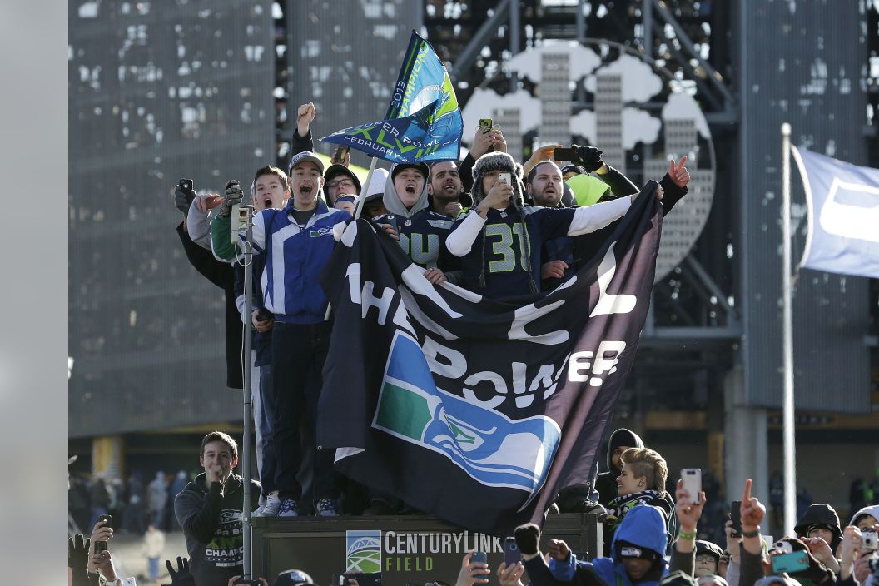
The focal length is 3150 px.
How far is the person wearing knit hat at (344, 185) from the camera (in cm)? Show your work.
Opposite edges: (333, 164), (333, 206)
Physical size ≈ 26.9 cm
Size in pixels = 206 - 164 = 42 px
Depth = focal length · physical size / size in pixels = 3150 · 26.9 / 42 = 2017.5 cm
